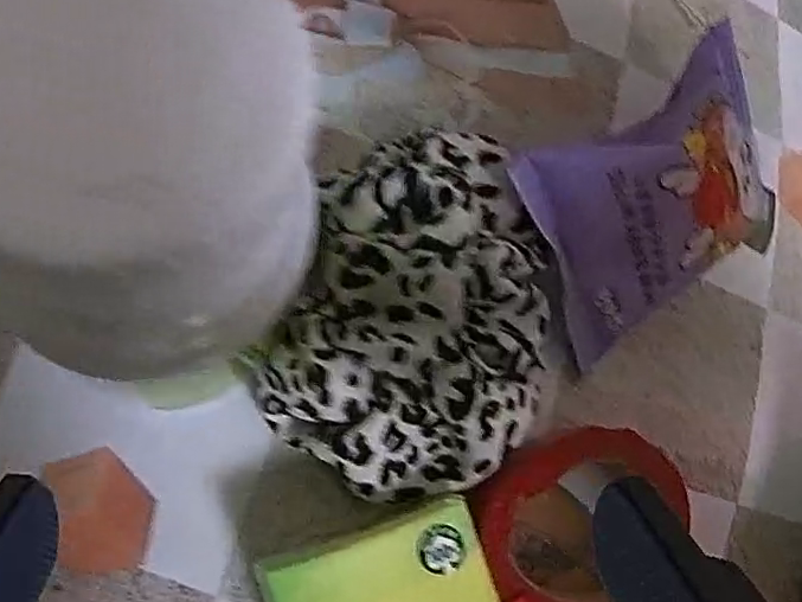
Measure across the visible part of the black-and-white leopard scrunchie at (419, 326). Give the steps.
Physical size ≈ 8.6 cm
Edge pixels: (344, 484), (503, 147)
Size in pixels = √((503 - 344)² + (484 - 147)²) = 373 px
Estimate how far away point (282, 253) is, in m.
0.106
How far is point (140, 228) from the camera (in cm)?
7.5
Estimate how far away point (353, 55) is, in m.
0.200
